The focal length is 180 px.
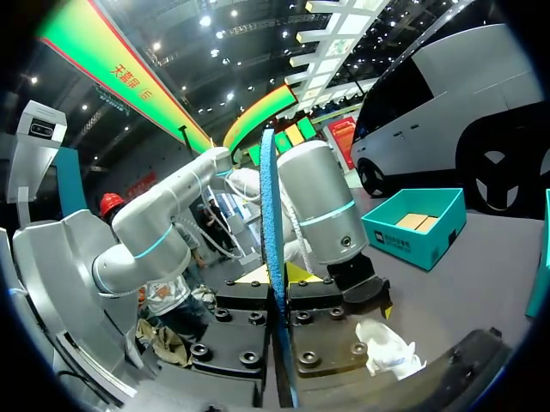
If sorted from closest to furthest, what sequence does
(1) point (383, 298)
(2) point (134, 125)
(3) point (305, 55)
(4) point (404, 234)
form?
(1) point (383, 298), (4) point (404, 234), (2) point (134, 125), (3) point (305, 55)

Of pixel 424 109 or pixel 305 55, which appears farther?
pixel 305 55

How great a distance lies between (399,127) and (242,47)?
17.008 feet

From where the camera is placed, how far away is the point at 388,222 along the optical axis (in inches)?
29.54

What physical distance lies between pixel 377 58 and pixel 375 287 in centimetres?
882.6

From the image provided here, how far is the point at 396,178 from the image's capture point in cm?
260.4

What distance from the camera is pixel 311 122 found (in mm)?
7249

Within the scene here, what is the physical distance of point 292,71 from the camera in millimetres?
6052

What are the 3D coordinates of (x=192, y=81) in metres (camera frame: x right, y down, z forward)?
(-2.844, -3.854, 4.634)

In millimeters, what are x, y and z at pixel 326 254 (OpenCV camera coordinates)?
(70, 85, 257)

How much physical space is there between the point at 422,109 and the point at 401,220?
1.59 metres

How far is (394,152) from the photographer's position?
2.35 metres

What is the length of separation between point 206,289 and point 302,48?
735.6cm

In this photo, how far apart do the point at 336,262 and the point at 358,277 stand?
54 mm

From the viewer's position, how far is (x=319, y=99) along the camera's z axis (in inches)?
285.07

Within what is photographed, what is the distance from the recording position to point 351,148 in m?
3.75

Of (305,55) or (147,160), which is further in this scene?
(147,160)

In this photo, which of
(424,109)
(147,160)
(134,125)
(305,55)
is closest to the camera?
(424,109)

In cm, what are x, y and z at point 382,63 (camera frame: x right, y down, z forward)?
(453.7, -589.1, 536.0)

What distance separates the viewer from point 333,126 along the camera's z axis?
6381 millimetres

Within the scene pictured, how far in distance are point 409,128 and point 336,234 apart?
2369 mm

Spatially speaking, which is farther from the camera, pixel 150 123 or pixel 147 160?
pixel 147 160

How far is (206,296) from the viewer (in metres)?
1.65
